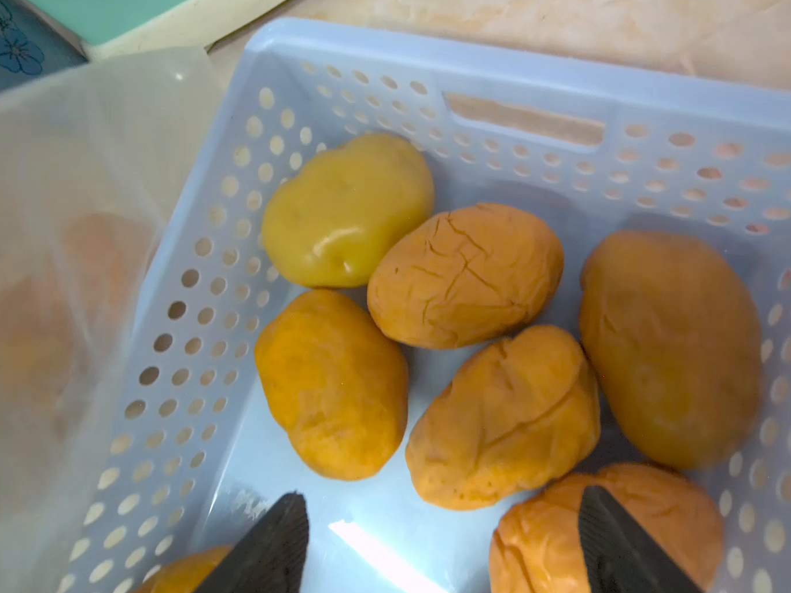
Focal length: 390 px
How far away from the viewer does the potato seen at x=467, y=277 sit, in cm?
15.8 centimetres
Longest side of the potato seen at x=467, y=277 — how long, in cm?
8.9 centimetres
